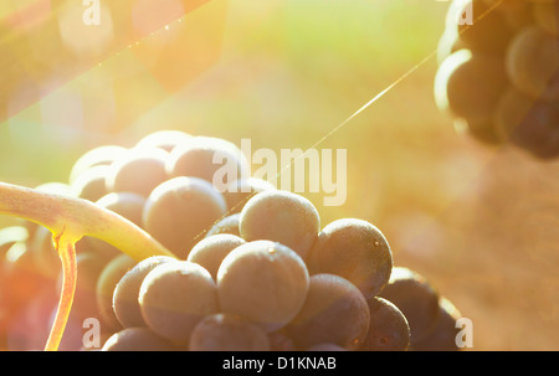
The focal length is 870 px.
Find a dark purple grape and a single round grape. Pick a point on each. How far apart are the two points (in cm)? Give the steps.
Dark purple grape: at (353, 255), depth ≈ 15.2 cm
Single round grape: at (262, 283), depth ≈ 13.4 cm
Difference across the image ≈ 1.6 cm
Depth difference = 15.2 - 13.4 = 1.8 cm
Distance = sqrt(difference across the image^2 + depth difference^2) = sqrt(1.6^2 + 1.8^2) = 2.4 cm
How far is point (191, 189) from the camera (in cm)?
17.4
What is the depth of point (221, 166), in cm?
18.5
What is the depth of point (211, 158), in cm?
18.5
